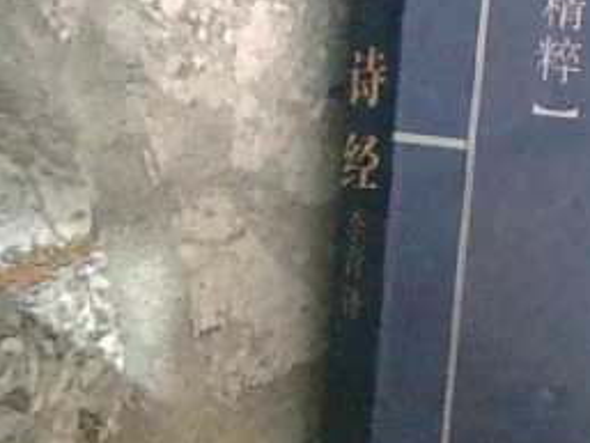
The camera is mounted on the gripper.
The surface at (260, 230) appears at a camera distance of 0.09 m.
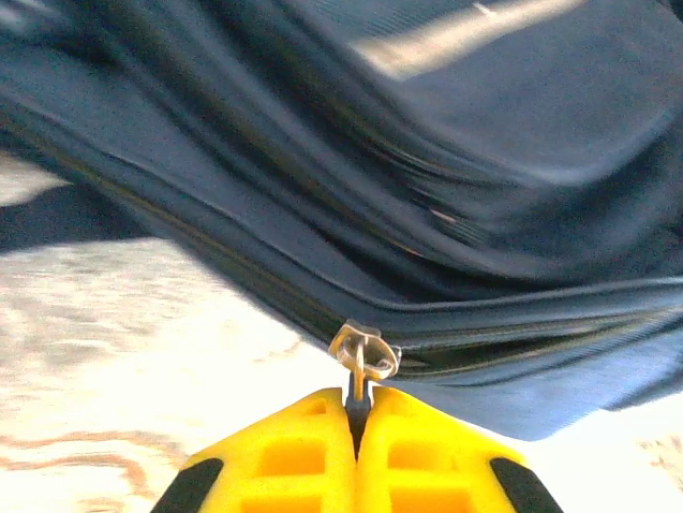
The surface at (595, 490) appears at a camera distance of 0.25 m.
